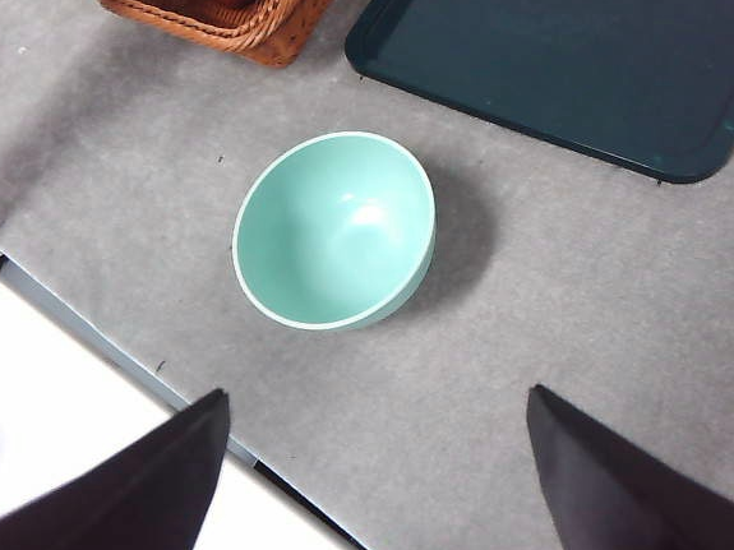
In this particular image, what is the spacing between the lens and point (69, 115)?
0.514 m

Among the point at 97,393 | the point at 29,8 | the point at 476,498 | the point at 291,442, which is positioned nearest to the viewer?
the point at 476,498

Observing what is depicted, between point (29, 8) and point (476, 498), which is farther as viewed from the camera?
point (29, 8)

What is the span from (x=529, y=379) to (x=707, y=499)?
237mm

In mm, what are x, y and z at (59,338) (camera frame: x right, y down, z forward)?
(-225, 47, 429)

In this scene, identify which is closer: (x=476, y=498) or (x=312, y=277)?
(x=476, y=498)

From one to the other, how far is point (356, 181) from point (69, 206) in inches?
10.30

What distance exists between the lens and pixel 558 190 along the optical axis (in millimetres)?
340

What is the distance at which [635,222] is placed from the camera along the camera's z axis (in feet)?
1.044

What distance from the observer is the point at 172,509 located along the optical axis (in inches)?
3.81

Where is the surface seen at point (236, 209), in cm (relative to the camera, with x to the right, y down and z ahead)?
(-9.4, -4.7, 41.7)

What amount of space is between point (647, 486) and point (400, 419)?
25.0cm

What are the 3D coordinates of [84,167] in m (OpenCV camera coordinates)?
(-0.234, -0.089, 0.483)

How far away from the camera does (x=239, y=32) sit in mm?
388

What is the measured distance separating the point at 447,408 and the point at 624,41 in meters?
0.251

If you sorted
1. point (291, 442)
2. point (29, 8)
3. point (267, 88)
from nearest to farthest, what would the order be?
point (291, 442), point (267, 88), point (29, 8)

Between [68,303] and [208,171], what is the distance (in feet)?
0.471

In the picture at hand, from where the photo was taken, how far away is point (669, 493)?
0.259ft

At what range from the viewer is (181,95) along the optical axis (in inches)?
18.74

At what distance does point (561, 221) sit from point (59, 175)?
40.7cm

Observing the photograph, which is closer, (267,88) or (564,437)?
(564,437)

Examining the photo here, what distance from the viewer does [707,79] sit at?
328 millimetres

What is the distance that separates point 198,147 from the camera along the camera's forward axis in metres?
0.450
